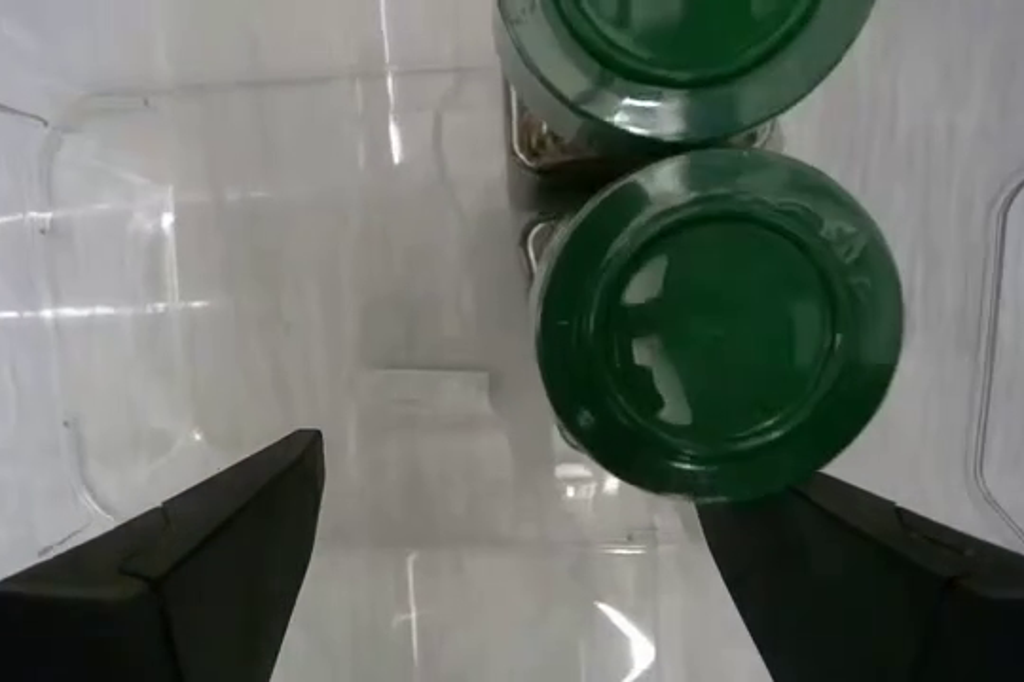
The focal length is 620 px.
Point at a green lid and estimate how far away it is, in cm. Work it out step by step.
Pixel: (719, 324)
Edge pixels: (539, 324), (901, 324)
Size in the image = 901 - 539 = 362 px
Physical size ~ 3.8 cm
Distance from the camera = focal length * physical size / size in the image = 620 * 3.8 / 362 = 6.5 cm
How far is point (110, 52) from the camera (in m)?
0.183
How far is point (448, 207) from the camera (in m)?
0.182
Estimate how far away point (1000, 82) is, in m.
0.166
